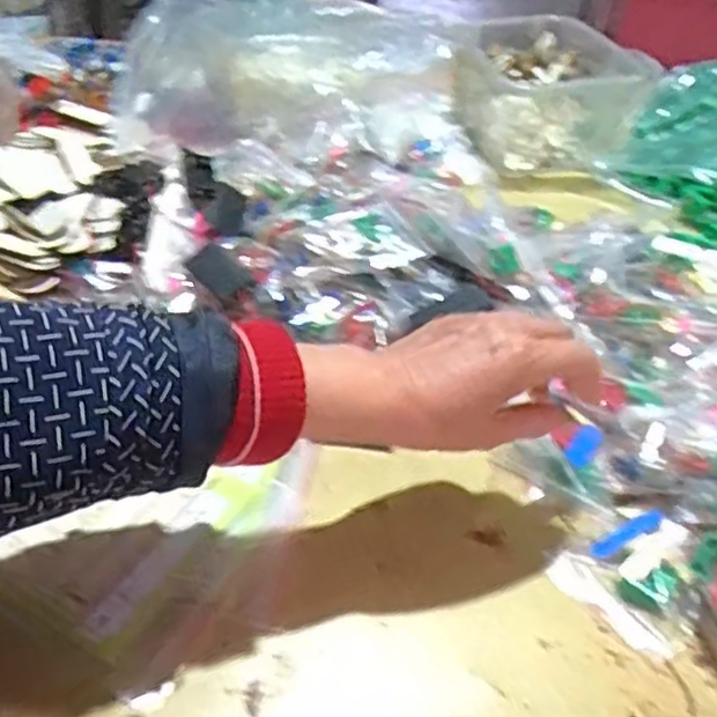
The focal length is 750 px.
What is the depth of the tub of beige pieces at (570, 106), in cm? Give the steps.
Opposite edges: (451, 76), (663, 76)
Real span ≈ 27.3 cm
Span in pixels = 663 - 451 = 212 px
Distance from the camera = focal length * real span / span in pixels = 750 * 27.3 / 212 = 96.6 cm
